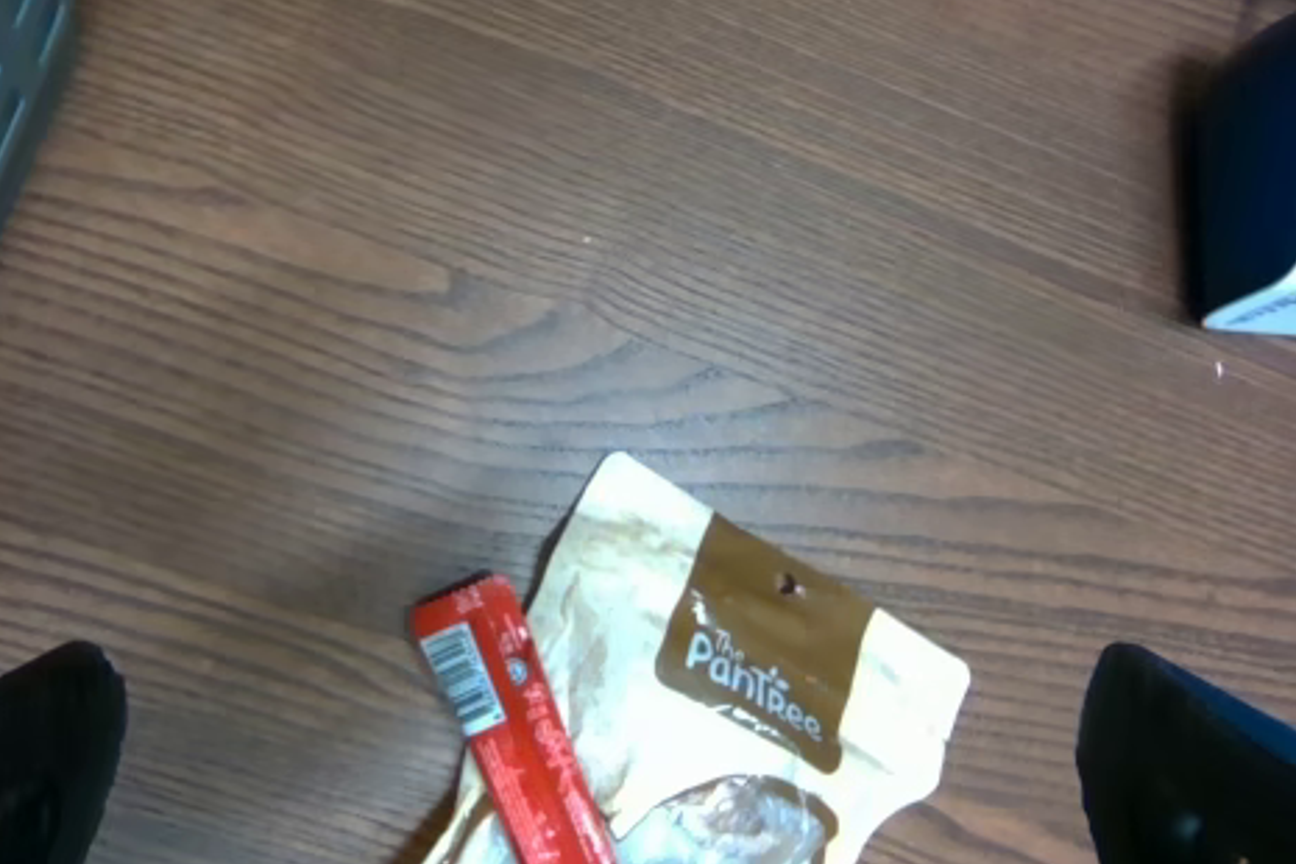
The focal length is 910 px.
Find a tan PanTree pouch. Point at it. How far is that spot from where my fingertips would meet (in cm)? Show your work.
Where the fingertips would meet: at (578, 696), depth ≈ 9.5 cm
Tan PanTree pouch: at (759, 703), depth ≈ 28.8 cm
Forward = object depth − fingertip depth = 28.8 − 9.5 = 19.3 cm
Right of the fingertips ≈ 5.6 cm
Down from the fingertips ≈ 7.1 cm
Total distance = √(forward² + right² + down²) = √(19.3² + 5.6² + 7.1²) = 21.3 cm
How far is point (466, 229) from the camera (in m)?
0.31
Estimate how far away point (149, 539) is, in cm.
28.1
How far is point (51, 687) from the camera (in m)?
0.08
